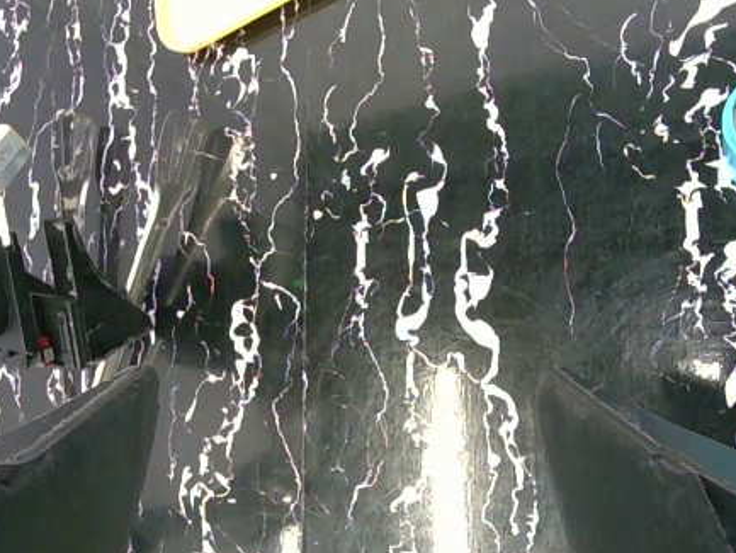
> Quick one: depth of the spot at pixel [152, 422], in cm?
14.7 centimetres
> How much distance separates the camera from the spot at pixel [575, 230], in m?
0.364 metres
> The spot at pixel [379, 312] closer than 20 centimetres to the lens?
no
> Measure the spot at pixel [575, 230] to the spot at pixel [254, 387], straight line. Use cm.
23.4 centimetres
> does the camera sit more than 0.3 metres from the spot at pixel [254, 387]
yes
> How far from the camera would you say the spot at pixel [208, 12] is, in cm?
51.7 centimetres
